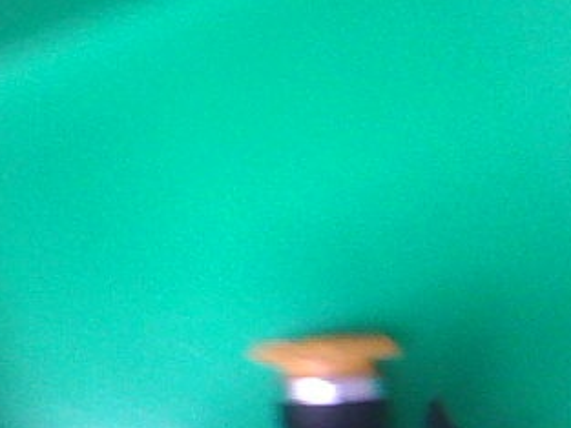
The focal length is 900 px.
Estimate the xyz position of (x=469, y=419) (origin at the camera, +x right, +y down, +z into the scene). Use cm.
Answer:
(5.0, 5.7, 24.8)

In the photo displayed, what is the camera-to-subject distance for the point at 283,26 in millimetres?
276

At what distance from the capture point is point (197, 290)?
0.852ft

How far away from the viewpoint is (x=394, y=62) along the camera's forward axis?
273 millimetres

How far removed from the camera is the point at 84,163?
26.8 centimetres

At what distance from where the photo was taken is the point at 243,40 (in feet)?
0.90

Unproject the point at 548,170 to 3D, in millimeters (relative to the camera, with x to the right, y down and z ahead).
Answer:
(74, -12, 263)

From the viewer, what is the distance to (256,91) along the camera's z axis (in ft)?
0.90

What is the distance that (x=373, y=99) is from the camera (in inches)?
10.68

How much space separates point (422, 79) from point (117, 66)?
0.09 metres

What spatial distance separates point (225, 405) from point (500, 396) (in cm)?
7.7

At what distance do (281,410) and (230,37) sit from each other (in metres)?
0.11

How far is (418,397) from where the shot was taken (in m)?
0.25

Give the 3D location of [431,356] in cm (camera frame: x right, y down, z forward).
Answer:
(4.1, 4.0, 25.3)

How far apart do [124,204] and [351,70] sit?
0.08m

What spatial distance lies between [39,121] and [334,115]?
89mm

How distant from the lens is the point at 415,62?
27.3 cm

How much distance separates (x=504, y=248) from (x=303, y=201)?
0.06m
